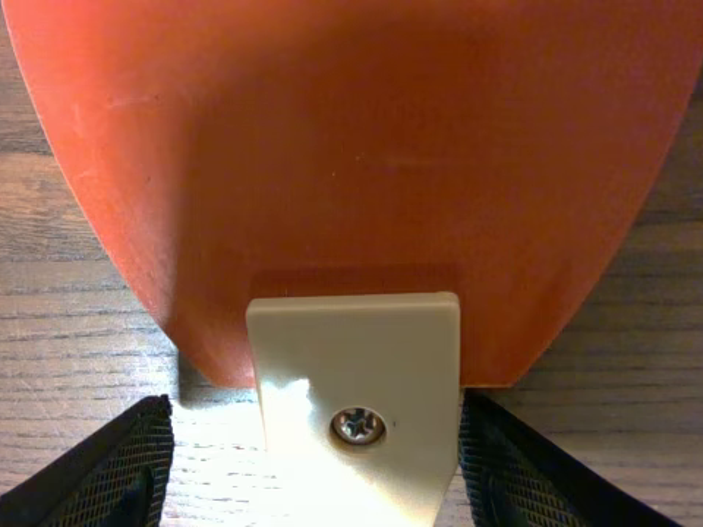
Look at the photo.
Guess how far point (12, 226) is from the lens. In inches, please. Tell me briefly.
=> Point (12, 226) lies at roughly 3.6 inches from the camera.
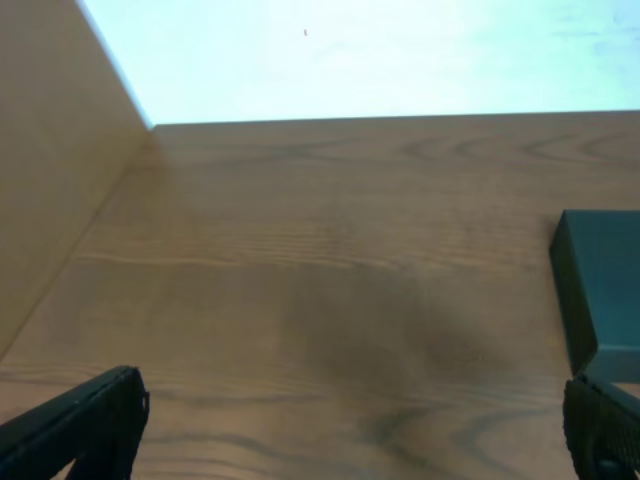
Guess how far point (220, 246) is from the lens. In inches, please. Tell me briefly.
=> Point (220, 246) lies at roughly 26.4 inches from the camera.
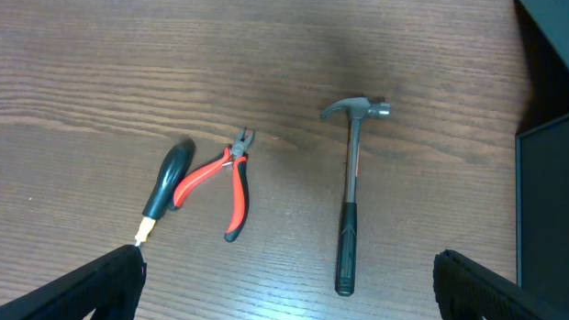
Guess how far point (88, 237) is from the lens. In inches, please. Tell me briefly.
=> Point (88, 237) lies at roughly 11.9 inches from the camera.
